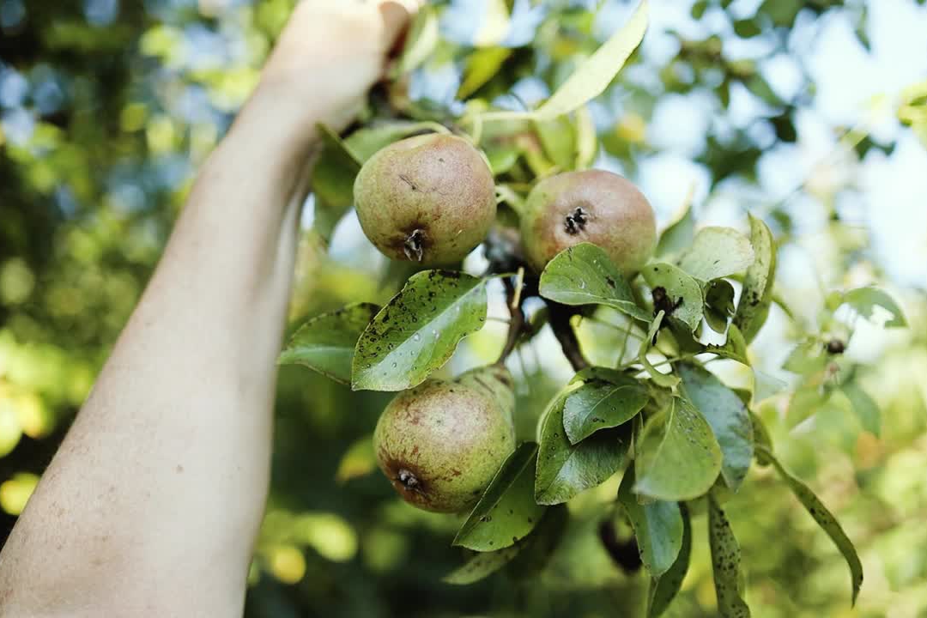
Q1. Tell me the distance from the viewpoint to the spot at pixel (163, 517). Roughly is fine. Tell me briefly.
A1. The depth of the spot at pixel (163, 517) is 0.38 metres.

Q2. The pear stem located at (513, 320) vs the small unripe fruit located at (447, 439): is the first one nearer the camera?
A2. no

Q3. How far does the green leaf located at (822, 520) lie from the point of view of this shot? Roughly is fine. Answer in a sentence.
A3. The green leaf located at (822, 520) sits 0.37 metres from the camera.

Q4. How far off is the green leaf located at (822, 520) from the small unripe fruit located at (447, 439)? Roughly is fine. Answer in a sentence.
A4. Measured in 3D, the distance from the small unripe fruit located at (447, 439) to the green leaf located at (822, 520) is 0.15 metres.

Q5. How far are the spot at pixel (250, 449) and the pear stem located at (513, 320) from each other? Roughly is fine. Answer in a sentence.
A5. A string stretched from the spot at pixel (250, 449) to the pear stem located at (513, 320) would measure 0.13 metres.

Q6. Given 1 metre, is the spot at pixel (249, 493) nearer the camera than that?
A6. yes

